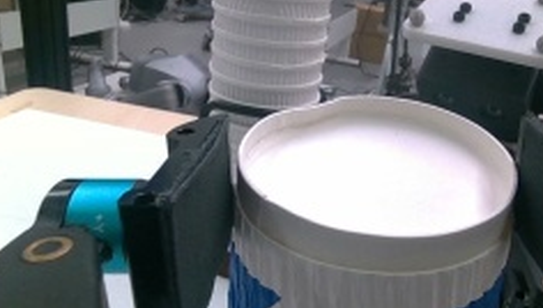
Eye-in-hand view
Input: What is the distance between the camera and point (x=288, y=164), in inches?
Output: 3.9 inches
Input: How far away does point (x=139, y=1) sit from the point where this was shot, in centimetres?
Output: 401.6 centimetres
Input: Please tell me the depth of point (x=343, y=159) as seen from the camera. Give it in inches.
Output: 4.1 inches
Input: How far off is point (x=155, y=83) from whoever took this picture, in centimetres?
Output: 202.8 centimetres
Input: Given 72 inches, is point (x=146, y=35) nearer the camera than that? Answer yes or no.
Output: no
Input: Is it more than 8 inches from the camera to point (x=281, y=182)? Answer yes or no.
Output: no
